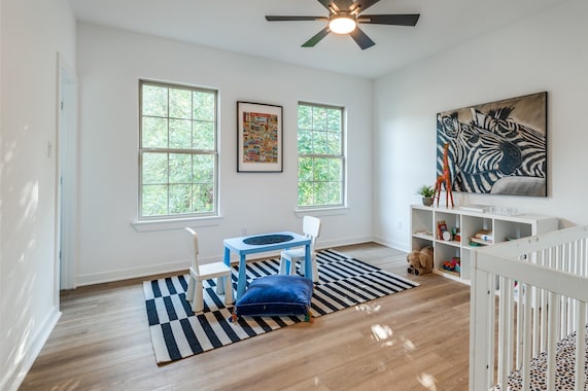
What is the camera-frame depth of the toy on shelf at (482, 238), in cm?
327.3
